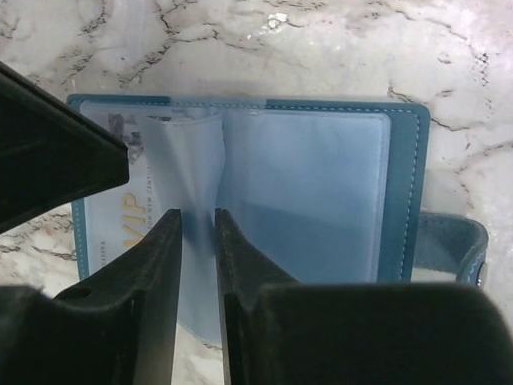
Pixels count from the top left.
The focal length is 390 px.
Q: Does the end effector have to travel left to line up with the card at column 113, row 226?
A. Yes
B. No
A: A
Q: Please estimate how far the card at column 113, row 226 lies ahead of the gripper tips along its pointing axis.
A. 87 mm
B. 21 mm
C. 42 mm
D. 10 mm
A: B
